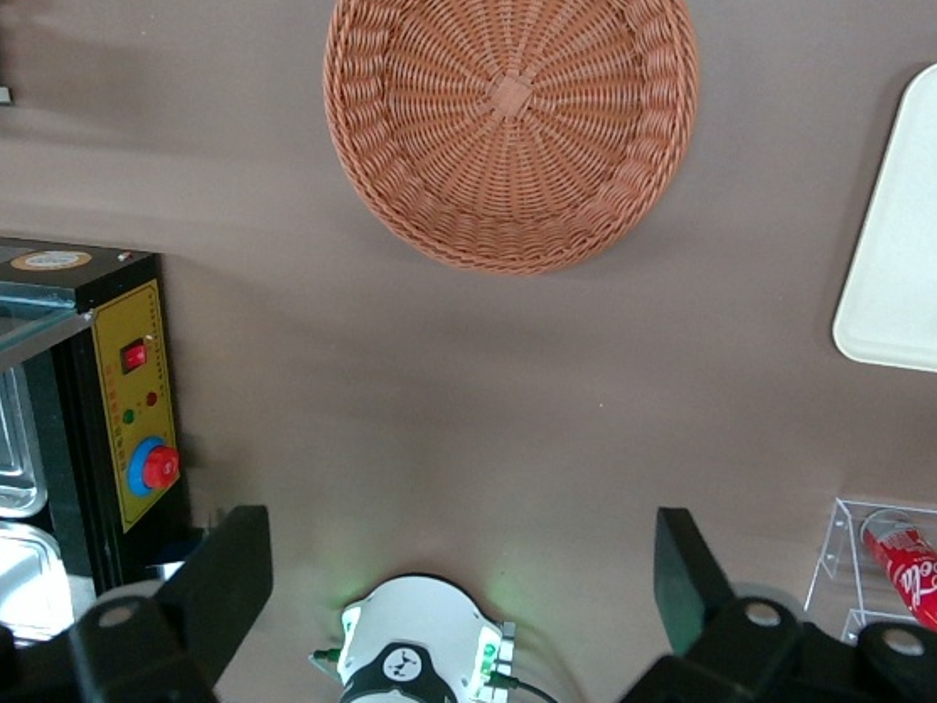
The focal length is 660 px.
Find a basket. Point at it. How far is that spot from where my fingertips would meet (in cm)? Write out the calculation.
Where the fingertips would meet: at (468, 516), depth ≈ 16.3 cm
Basket: at (509, 53), depth ≈ 53.9 cm
Forward = object depth − fingertip depth = 53.9 − 16.3 = 37.6 cm
Right of the fingertips ≈ 0.6 cm
Down from the fingertips ≈ -26.2 cm
Total distance = √(forward² + right² + down²) = √(37.6² + 0.6² + (-26.2)²) = 45.8 cm
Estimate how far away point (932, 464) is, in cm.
64.4
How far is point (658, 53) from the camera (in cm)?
51.2
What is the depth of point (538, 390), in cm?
65.4
